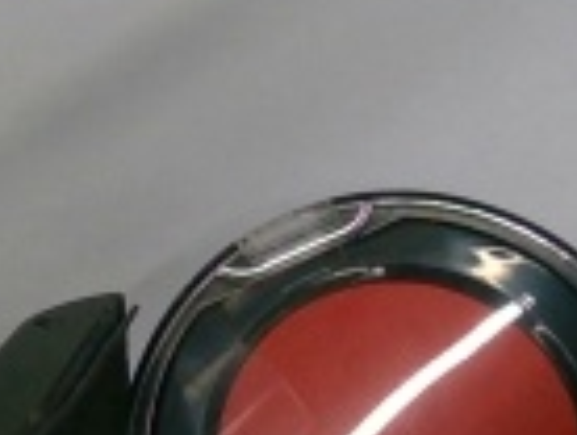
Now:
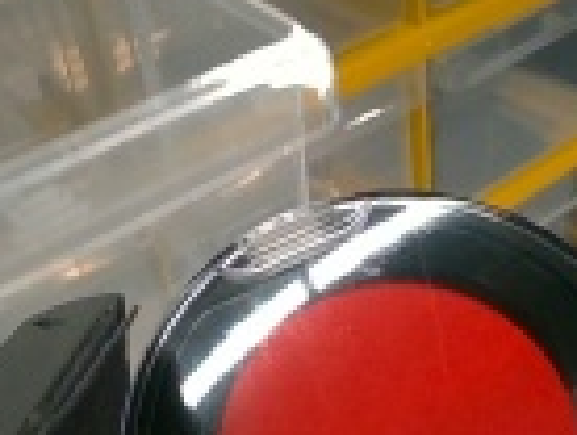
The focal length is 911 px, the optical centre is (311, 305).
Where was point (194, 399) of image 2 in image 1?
moved
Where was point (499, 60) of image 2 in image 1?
out of view
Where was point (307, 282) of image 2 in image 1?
moved
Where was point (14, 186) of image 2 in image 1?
out of view
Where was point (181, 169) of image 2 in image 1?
out of view
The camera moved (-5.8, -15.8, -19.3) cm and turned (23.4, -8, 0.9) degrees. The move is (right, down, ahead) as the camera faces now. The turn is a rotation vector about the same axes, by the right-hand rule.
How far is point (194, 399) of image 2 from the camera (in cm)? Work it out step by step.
Same point in image 1: it moved, so can't triangulate
Estimated depth: about 8.3 cm
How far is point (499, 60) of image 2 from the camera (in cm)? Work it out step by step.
Same point in image 1: out of view, so can't triangulate
Estimated depth: about 35.4 cm
